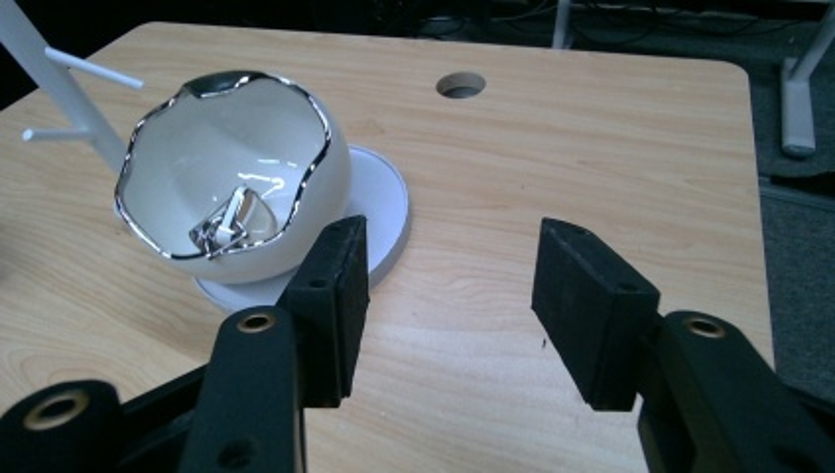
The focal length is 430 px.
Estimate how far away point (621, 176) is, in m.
0.321
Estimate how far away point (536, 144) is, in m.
0.356
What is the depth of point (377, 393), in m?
0.241
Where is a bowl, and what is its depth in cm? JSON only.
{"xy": [256, 164], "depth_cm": 30.8}
